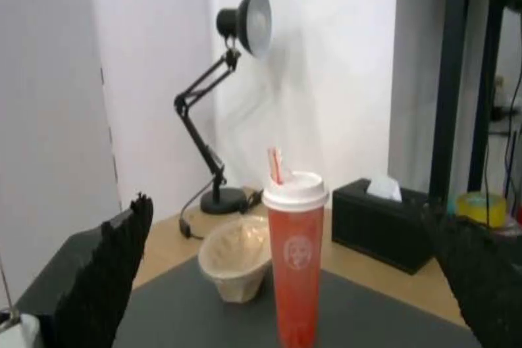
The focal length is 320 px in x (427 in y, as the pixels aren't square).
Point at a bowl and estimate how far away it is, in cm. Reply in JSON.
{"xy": [235, 257], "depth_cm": 64.2}
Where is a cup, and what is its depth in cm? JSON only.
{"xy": [297, 262], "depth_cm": 42.1}
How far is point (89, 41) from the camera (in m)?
1.089
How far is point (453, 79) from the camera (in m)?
0.776
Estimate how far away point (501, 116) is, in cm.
163.7
